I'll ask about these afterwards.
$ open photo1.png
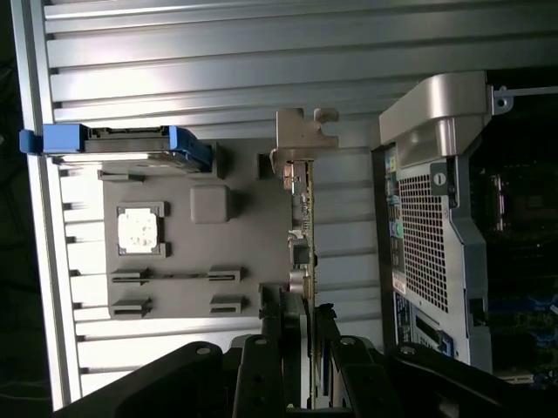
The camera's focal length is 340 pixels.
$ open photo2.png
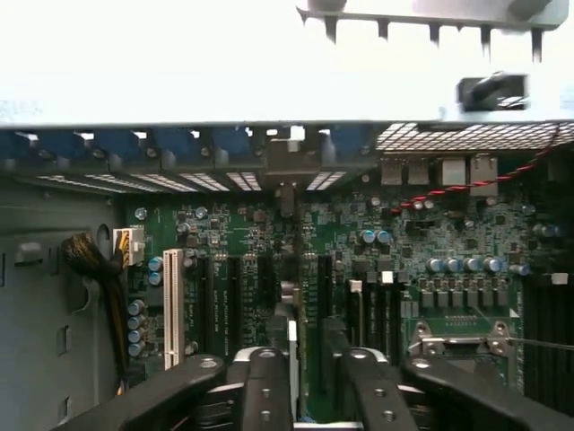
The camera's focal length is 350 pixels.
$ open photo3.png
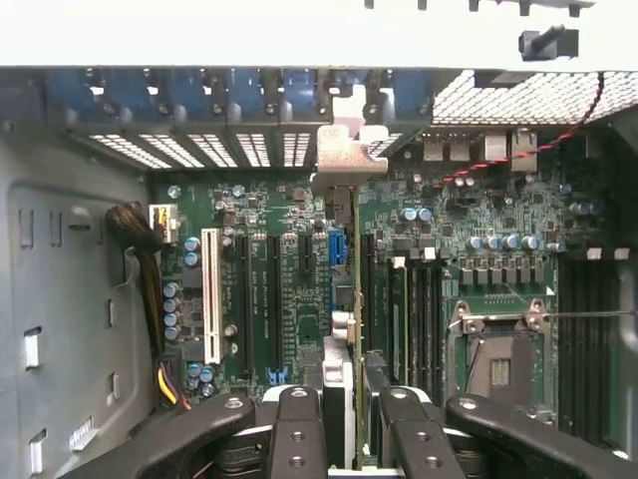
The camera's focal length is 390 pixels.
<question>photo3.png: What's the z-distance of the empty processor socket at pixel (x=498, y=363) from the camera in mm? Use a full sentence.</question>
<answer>Relative to the camera, the empty processor socket at pixel (x=498, y=363) sits at a depth of 274 millimetres.</answer>
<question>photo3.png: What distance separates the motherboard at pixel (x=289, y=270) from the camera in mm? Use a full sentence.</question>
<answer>Seen from the camera, the motherboard at pixel (x=289, y=270) lies at a depth of 264 millimetres.</answer>
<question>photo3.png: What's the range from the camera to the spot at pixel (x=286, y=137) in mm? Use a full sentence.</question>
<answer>The distance from the camera to the spot at pixel (x=286, y=137) is 175 millimetres.</answer>
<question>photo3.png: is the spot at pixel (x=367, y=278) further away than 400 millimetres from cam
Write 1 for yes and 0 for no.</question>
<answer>0</answer>
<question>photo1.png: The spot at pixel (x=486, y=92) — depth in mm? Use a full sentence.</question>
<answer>Along the camera's viewing axis, the spot at pixel (x=486, y=92) is 234 millimetres out.</answer>
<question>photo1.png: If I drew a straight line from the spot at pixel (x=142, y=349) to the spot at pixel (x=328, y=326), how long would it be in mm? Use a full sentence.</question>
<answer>From the spot at pixel (x=142, y=349) to the spot at pixel (x=328, y=326) it is 359 millimetres.</answer>
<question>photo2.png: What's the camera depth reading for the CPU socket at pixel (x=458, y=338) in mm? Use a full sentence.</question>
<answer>From the lens, the CPU socket at pixel (x=458, y=338) is about 242 millimetres away.</answer>
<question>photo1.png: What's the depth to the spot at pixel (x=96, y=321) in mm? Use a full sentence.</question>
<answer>From the lens, the spot at pixel (x=96, y=321) is about 411 millimetres away.</answer>
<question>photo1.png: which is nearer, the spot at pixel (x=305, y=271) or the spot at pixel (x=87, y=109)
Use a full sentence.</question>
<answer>In the depth comparison of the spot at pixel (x=305, y=271) and the spot at pixel (x=87, y=109), the closer one is the spot at pixel (x=305, y=271).</answer>
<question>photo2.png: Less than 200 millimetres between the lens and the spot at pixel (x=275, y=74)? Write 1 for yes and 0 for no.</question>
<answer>1</answer>
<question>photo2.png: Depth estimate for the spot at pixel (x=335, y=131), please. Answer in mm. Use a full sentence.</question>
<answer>The distance between the camera and the spot at pixel (x=335, y=131) comes out to 122 millimetres.</answer>
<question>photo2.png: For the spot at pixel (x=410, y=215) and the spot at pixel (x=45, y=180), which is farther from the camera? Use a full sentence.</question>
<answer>Seen from the camera, of the spot at pixel (x=410, y=215) and the spot at pixel (x=45, y=180) the further one is the spot at pixel (x=410, y=215).</answer>
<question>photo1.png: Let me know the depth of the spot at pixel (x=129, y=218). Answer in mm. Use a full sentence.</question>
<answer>From where the picture was taken, the spot at pixel (x=129, y=218) is about 383 millimetres away.</answer>
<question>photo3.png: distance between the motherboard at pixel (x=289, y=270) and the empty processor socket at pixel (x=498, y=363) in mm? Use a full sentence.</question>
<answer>The actual distance between the motherboard at pixel (x=289, y=270) and the empty processor socket at pixel (x=498, y=363) is close to 161 millimetres.</answer>
